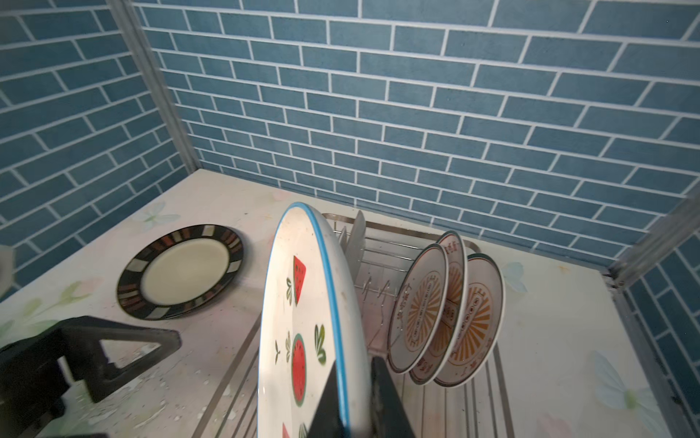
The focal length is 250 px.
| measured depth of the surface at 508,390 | 38.2 cm |
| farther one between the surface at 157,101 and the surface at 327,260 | The surface at 157,101 |
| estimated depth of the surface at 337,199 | 72.9 cm |
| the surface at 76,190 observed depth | 56.9 cm |
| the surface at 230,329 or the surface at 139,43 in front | The surface at 230,329 |
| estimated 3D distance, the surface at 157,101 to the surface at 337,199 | 56.1 cm |
